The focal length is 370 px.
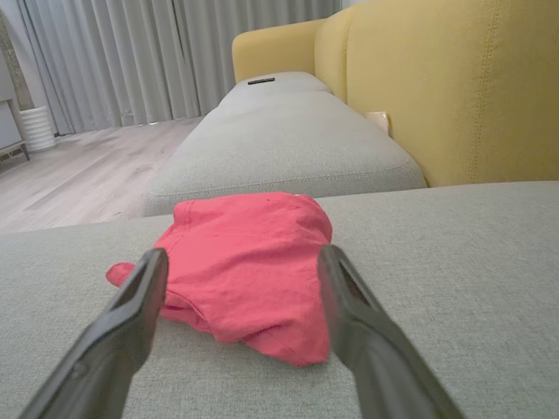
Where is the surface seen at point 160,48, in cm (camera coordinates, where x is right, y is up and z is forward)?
(-117.6, 159.0, 361.0)

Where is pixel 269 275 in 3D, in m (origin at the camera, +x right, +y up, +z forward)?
(-0.007, -0.045, 0.253)

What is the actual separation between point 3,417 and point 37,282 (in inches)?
6.30

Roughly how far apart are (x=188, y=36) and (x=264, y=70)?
1169mm

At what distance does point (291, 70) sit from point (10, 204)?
209.9cm

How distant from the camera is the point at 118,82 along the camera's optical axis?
3696 mm

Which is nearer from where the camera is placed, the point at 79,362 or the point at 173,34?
the point at 79,362

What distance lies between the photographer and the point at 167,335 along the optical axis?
257mm

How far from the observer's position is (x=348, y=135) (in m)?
0.848

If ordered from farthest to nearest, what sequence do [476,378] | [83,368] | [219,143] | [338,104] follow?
[338,104] > [219,143] > [476,378] > [83,368]

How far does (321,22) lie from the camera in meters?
2.758

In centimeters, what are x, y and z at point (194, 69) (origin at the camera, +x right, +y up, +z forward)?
(-85.6, 139.9, 369.2)

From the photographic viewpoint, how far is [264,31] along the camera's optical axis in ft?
9.373

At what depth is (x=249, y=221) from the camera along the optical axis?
30.2cm

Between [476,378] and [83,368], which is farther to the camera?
[476,378]

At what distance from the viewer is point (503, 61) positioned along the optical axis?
0.567m

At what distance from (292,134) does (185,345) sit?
696 mm

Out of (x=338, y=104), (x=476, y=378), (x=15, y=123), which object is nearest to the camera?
(x=476, y=378)

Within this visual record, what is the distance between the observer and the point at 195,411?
0.668 ft

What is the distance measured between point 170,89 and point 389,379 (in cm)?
405.9

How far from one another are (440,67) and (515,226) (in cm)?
40.9

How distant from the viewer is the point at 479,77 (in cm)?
59.0
